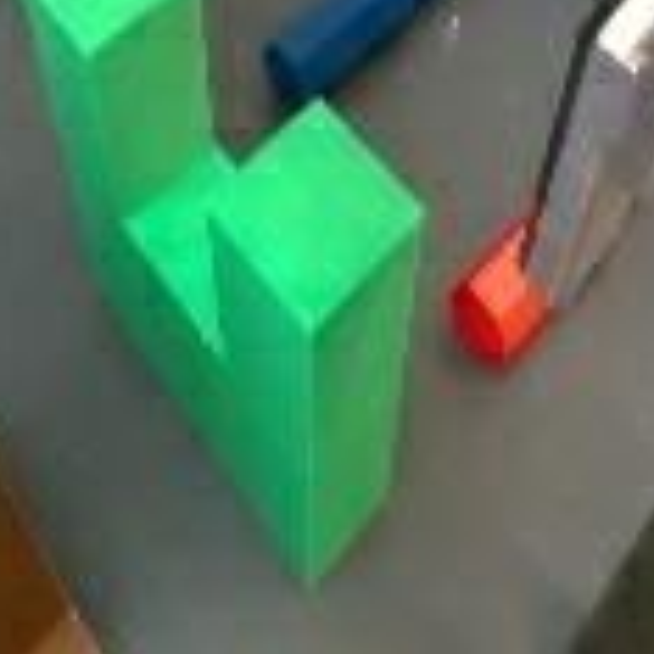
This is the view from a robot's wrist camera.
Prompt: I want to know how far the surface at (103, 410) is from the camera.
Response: Its depth is about 259 millimeters.

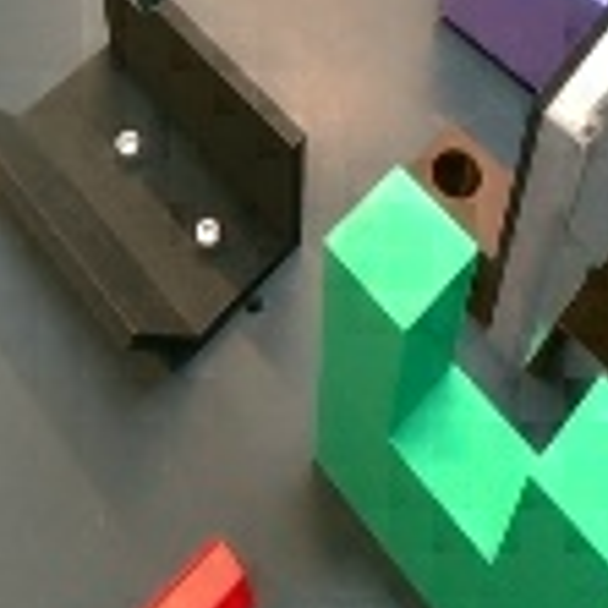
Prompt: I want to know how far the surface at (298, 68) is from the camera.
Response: Its depth is about 396 millimeters.

